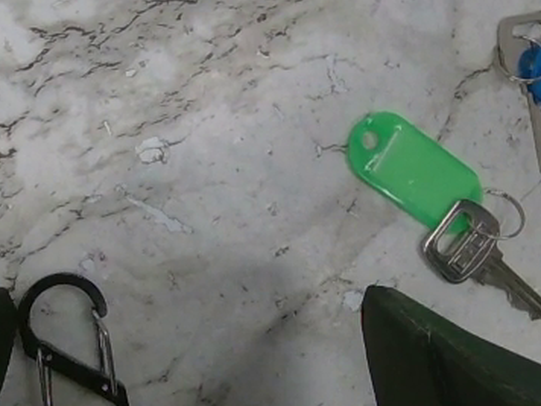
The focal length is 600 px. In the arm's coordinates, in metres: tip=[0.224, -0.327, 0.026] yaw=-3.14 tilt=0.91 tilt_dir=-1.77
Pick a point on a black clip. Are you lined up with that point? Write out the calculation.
Black clip: at (101, 382)
Spot straight below the gripper: (176, 295)
Error right in the picture ~ -0.021 m
Error up in the picture ~ -0.022 m
Picture right, in the arm's axes = (cos(yaw), sin(yaw)) = (cos(-3.14), sin(-3.14)) = (-1.000, -0.002)
Picture up, in the arm's axes = (-sin(yaw), cos(yaw)) = (0.002, -1.000)
Move = error right * picture right + error up * picture up = -0.021 * (-1.000, -0.002) + (-0.022) * (0.002, -1.000) = (0.021, 0.022) m
New position = tip + move = (0.224, -0.327) + (0.021, 0.022) = (0.245, -0.305) m
Distance to move = sqrt(0.021**2 + 0.022**2) = 0.030 m
Lined up (within 0.02 m)? 0.030 >= 0.02, so no
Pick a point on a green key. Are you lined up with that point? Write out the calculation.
Green key: at (401, 161)
Spot straight below the gripper: (176, 295)
Error right in the picture ~ 0.067 m
Error up in the picture ~ 0.038 m
Picture right, in the arm's axes = (cos(yaw), sin(yaw)) = (cos(-3.14), sin(-3.14)) = (-1.000, -0.002)
Picture up, in the arm's axes = (-sin(yaw), cos(yaw)) = (0.002, -1.000)
Move = error right * picture right + error up * picture up = 0.067 * (-1.000, -0.002) + 0.038 * (0.002, -1.000) = (-0.067, -0.038) m
New position = tip + move = (0.224, -0.327) + (-0.067, -0.038) = (0.157, -0.365) m
Distance to move = sqrt((-0.067)**2 + (-0.038)**2) = 0.077 m
Lined up (within 0.02 m)? 0.077 >= 0.02, so no
